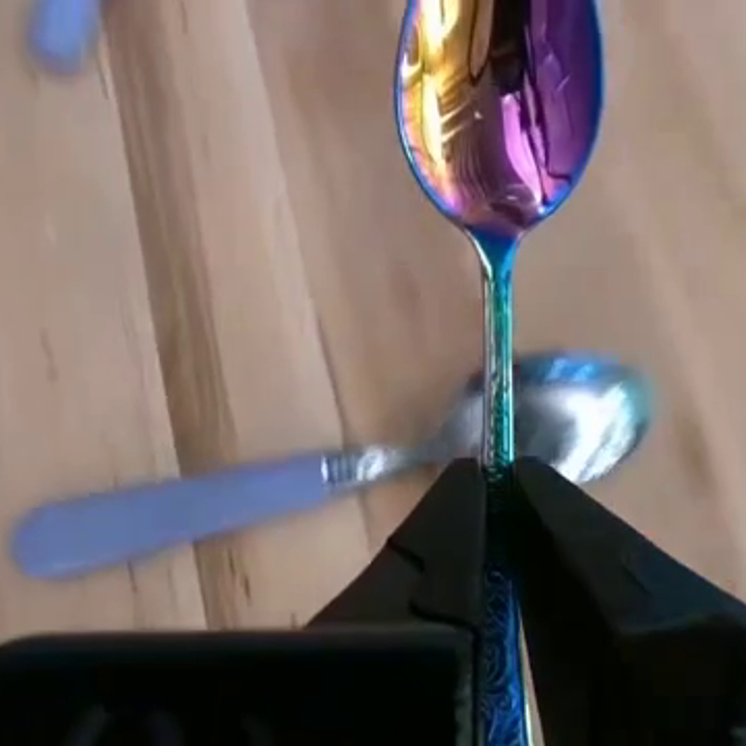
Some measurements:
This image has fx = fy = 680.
Considering only width, is the lavender handle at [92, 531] too wide to pass between fingers opened to 0.04 metres? Answer yes or no.
No
Thinking about the iridescent spoon at [500, 63], would the lavender handle need to go farther away from the camera or closer to the camera to end up in the same spot?
closer
When the silver spoon at [583, 396] is moved to the lavender handle, does it go right or left in the photo?
left
